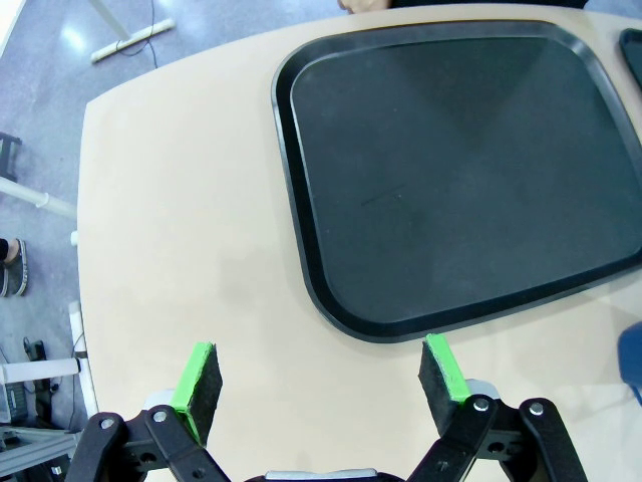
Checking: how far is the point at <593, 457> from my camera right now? About 21.4 centimeters
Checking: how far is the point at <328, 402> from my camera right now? About 25.2 centimeters
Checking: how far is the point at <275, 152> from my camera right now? About 29.0 centimeters
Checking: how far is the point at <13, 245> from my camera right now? About 124.7 centimeters
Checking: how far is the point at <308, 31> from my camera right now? About 31.1 centimeters
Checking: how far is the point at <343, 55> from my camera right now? About 29.8 centimeters
